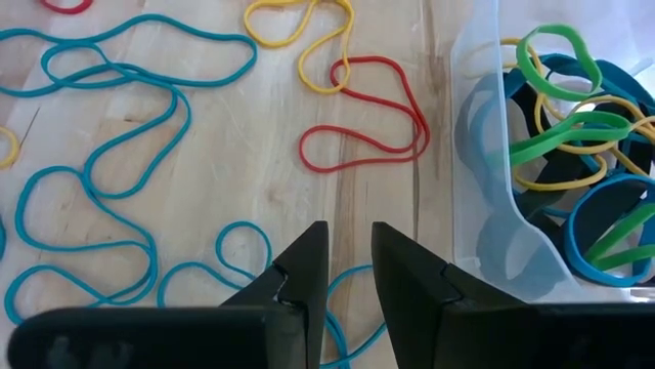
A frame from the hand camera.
**Question:** Tell which is farther away: the spot at x=637, y=75 or the spot at x=171, y=173.
**Answer:** the spot at x=637, y=75

**Question:** Tell which is farther away: the spot at x=555, y=197 or the spot at x=303, y=50.
**Answer:** the spot at x=303, y=50

**Question:** What depth does the camera see the spot at x=543, y=181 at?
**Answer:** 17.0 centimeters

**Question:** So is the spot at x=448, y=241 further from the camera than 8.4 centimeters, would you say?
**Answer:** yep

**Question:** What's the camera depth reading for the spot at x=29, y=137?
**Answer:** 17.2 centimeters

**Question:** How much is the distance from the spot at x=555, y=197 to the spot at x=448, y=241?
**Answer:** 5.6 centimeters

